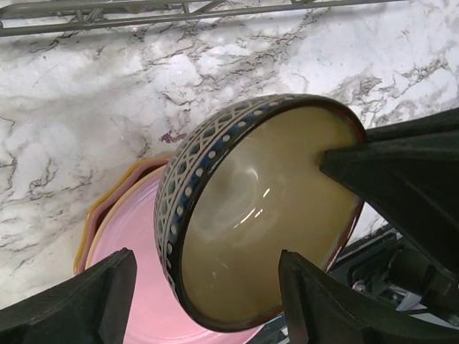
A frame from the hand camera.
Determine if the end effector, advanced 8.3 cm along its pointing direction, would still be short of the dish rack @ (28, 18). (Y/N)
Y.
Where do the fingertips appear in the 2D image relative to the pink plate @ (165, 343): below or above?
The fingertips appear above the pink plate @ (165, 343) in the 2D image.
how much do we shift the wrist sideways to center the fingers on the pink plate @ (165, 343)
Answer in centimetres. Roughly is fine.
4 cm to the left or so.
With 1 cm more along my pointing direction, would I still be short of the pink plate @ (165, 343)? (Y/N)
Y.
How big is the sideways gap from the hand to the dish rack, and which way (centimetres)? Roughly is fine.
Close to 13 cm to the left.
